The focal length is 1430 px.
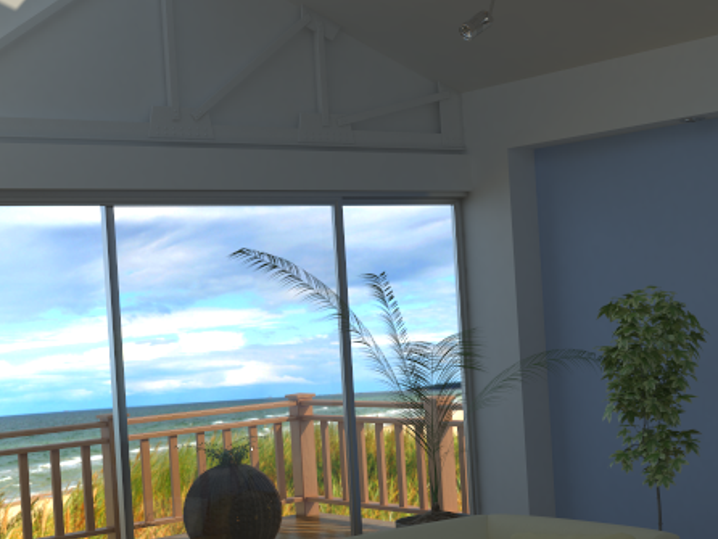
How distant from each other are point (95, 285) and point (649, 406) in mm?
2599

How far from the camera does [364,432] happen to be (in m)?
7.56

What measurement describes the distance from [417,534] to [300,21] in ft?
11.4

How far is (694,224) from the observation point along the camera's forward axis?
6.96m

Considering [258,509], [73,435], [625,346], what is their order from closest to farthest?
1. [625,346]
2. [73,435]
3. [258,509]

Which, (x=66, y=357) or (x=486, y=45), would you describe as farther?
(x=486, y=45)

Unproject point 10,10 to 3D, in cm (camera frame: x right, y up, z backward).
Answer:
(-155, 115, -649)

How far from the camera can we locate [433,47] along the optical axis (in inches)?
295

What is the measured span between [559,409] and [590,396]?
248 mm

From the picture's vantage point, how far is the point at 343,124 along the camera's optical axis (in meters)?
7.49

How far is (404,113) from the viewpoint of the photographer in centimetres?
782

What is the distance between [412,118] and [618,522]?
2449 millimetres

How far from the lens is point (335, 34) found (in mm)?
7498

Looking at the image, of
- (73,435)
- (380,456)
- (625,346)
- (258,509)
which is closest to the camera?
(625,346)

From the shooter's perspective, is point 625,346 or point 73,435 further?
point 73,435

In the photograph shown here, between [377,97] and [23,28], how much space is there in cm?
203

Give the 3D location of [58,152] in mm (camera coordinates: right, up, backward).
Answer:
(-1335, 522, -6476)

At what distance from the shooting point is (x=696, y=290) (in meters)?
6.96

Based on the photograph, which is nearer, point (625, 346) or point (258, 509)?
point (625, 346)

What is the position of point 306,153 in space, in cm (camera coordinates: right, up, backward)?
(-26, 59, -729)

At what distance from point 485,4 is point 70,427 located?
9.11 ft

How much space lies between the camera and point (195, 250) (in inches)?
274

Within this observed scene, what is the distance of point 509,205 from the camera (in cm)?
772
